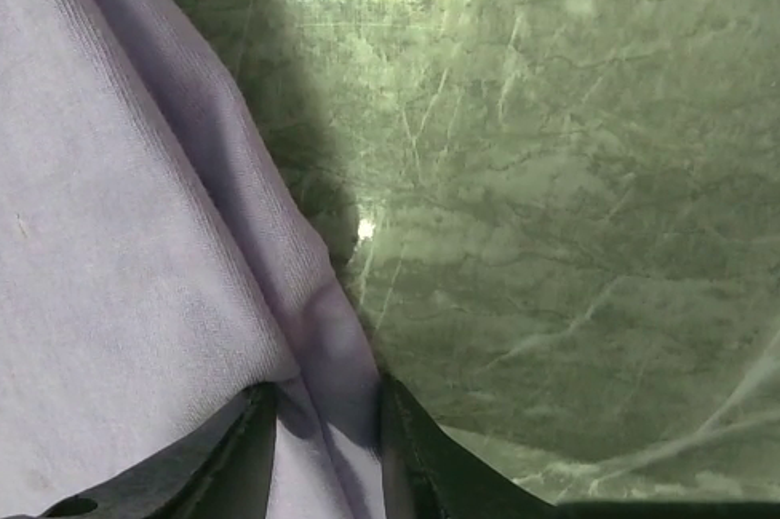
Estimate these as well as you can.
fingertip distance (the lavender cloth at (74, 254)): 66 mm.
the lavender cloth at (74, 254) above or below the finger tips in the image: Above.
